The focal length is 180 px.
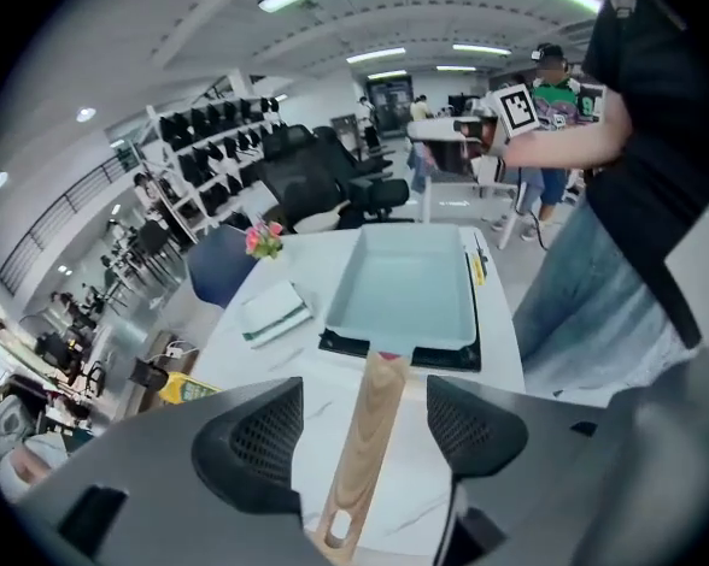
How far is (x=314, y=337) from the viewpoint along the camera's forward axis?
35.9 cm

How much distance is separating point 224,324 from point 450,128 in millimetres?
647

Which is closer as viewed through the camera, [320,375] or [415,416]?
[415,416]

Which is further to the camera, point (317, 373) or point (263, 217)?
point (263, 217)

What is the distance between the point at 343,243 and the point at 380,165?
1.753 m

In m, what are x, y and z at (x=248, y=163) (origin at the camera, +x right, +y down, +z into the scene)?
(-1.318, -1.485, 1.866)

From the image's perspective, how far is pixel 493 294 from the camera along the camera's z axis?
0.318m

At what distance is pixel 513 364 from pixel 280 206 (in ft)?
4.759

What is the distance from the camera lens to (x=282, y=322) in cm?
36.4

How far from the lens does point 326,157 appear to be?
1.203 m

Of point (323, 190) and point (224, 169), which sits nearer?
point (323, 190)

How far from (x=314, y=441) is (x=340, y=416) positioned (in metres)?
0.062

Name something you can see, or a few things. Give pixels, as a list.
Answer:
- pan [412, 282]
- handle [364, 441]

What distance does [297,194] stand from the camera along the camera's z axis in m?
1.222

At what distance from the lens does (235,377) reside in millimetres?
334

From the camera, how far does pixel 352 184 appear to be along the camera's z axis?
111.9 centimetres

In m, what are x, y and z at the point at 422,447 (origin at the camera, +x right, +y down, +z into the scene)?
(0.095, 0.239, 0.197)

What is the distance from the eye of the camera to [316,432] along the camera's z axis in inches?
9.52
